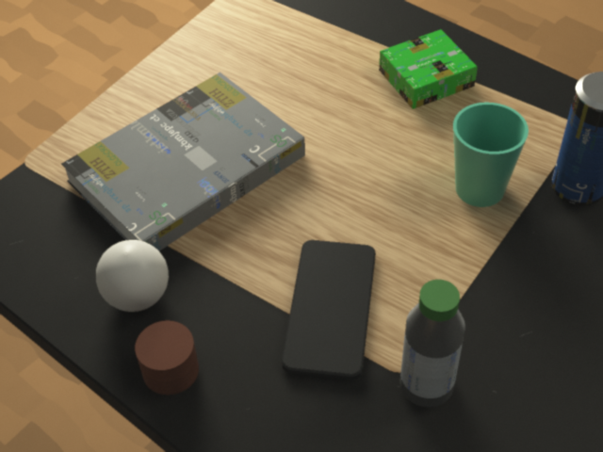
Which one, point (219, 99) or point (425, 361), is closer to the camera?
point (425, 361)

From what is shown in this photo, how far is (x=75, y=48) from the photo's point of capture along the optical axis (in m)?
2.39

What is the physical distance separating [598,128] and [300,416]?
37.1 cm

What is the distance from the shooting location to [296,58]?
1078 millimetres

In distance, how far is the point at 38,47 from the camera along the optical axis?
2400 millimetres

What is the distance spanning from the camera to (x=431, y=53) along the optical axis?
3.385 ft

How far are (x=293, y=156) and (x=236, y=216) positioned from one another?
0.09 metres

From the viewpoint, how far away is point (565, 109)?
3.316 ft

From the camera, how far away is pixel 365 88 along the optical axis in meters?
1.04

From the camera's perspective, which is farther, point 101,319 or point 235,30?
point 235,30

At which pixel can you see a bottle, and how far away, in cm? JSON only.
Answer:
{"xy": [432, 345], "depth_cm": 71.0}

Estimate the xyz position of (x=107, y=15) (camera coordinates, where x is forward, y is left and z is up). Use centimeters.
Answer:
(248.0, 51.8, 56.4)

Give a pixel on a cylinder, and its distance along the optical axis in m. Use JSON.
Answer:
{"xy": [167, 357], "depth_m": 0.772}

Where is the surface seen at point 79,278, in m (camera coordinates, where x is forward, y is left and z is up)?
(0.879, 0.211, -0.050)

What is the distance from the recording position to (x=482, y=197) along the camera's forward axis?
90.8 centimetres

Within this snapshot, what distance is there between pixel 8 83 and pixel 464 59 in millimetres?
1588

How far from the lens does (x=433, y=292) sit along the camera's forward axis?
2.291 feet

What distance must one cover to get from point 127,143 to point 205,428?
1.080 feet

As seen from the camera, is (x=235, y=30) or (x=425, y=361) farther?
(x=235, y=30)
